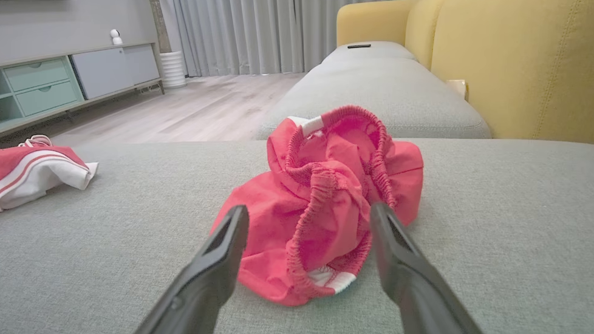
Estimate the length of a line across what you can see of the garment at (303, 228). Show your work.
Actual size ≈ 16.3 cm
Edge pixels: (256, 293), (381, 123)
Apparent size = √((381 - 256)² + (293 - 123)²) = 211 px
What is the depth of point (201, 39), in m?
3.895
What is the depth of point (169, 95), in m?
3.077
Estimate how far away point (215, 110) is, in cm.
232.9
